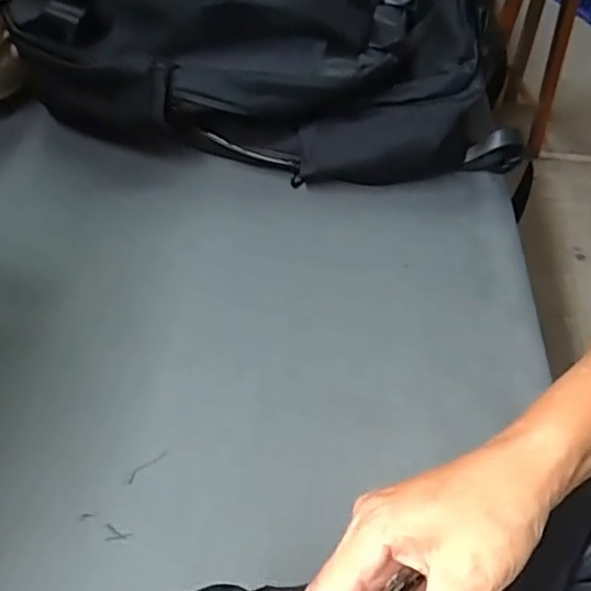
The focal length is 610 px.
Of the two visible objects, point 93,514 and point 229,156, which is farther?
point 229,156

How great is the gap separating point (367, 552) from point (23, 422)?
0.316 m

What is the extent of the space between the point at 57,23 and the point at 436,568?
0.585 m

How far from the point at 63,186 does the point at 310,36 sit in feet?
0.935

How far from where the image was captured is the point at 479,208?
0.624 metres

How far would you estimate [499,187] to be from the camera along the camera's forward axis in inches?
25.71

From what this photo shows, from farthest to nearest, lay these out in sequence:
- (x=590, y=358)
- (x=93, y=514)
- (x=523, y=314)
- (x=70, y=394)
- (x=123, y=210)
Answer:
(x=123, y=210), (x=523, y=314), (x=70, y=394), (x=93, y=514), (x=590, y=358)

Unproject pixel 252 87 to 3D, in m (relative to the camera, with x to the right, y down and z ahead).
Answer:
(-0.039, -0.193, 0.573)

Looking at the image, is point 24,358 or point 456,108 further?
point 456,108

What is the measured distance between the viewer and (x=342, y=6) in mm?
608

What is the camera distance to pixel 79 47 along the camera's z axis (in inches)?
23.64

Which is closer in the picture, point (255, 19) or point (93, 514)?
point (93, 514)

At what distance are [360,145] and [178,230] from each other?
196 mm

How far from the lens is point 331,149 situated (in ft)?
2.008

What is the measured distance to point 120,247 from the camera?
0.581 m

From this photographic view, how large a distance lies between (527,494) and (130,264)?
425mm

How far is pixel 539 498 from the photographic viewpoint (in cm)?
23.2

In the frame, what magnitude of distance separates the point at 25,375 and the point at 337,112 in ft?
1.169

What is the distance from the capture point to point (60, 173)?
0.650m

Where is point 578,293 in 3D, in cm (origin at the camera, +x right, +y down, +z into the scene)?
(77.0, -0.5, 160.2)

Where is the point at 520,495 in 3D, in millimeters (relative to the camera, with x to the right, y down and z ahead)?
(87, 78, 230)

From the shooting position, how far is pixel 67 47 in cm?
59.7

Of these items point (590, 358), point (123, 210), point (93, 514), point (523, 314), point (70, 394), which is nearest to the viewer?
point (590, 358)
